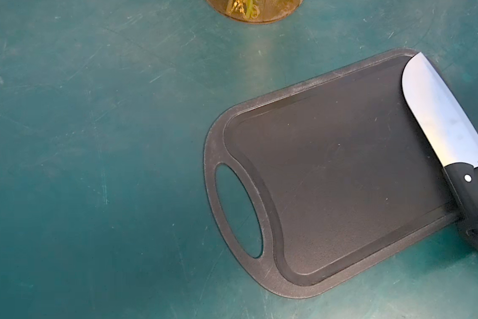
[request] After the wrist spins the camera 360 degrees about its viewing axis, where does the board at x=339, y=166 appear, right or left?
[reply] Right
[request] If the picture stays fixed, which way must the frame move to put the board at x=339, y=166 in the centre, right or left?
[reply] Right
